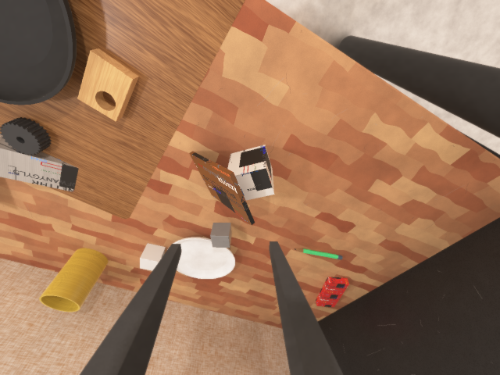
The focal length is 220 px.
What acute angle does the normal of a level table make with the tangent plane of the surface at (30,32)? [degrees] 90
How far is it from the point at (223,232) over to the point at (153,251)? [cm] 17.2
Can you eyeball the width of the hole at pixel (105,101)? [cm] 2.4
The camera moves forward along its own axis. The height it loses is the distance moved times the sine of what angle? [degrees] 52
